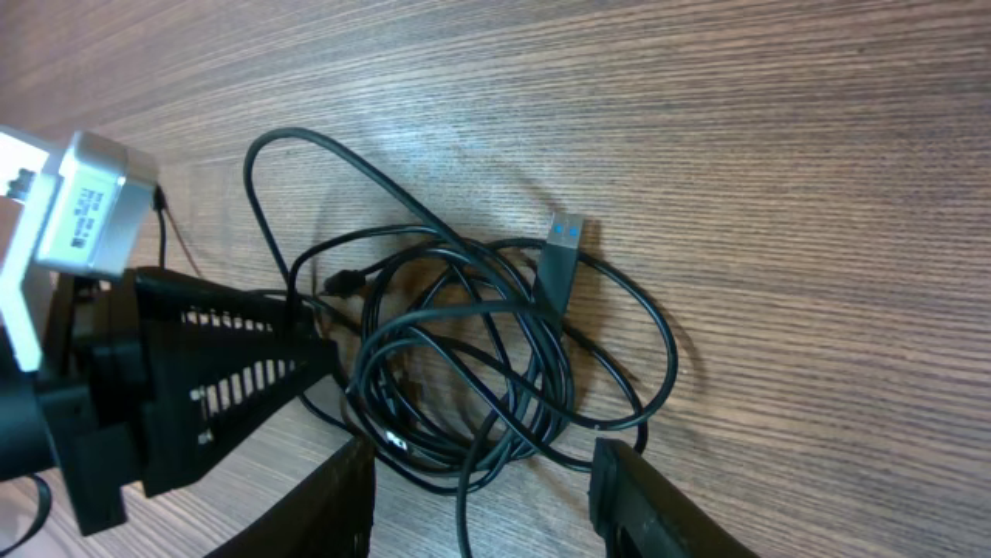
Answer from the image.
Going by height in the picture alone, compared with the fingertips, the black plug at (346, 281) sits higher.
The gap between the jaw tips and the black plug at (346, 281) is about 180 mm.
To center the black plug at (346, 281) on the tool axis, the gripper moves 75 mm left and 37 mm down.
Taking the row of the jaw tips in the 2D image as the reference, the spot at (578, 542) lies below it.
